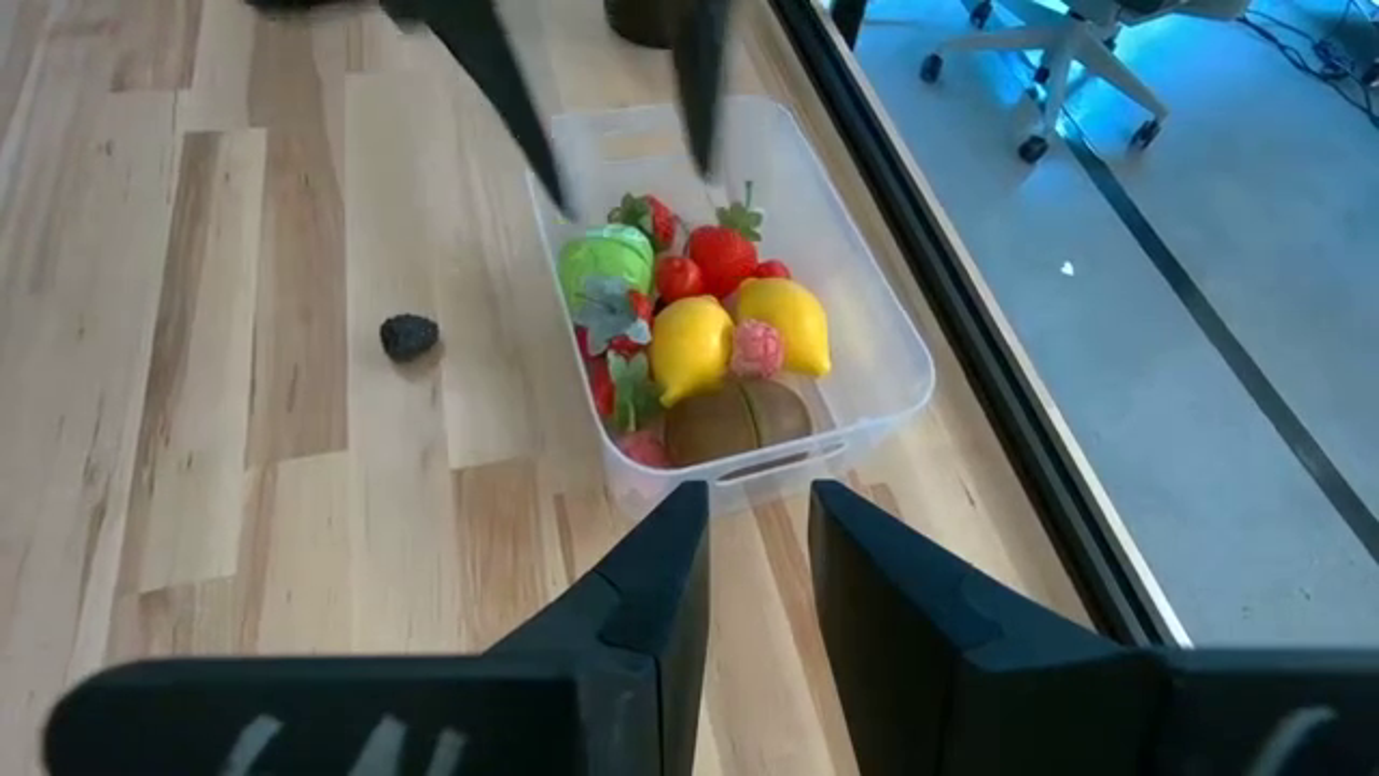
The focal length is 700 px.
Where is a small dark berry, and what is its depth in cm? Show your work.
Pixel: (406, 335)
Edges: (380, 338), (438, 338)
Size in pixels = 438 - 380 = 58 px
Physical size ~ 2.6 cm
Depth = focal length * physical size / size in pixels = 700 * 2.6 / 58 = 31.4 cm
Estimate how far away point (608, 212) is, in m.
0.402
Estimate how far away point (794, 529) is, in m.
0.326
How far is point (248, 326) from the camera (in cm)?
34.5
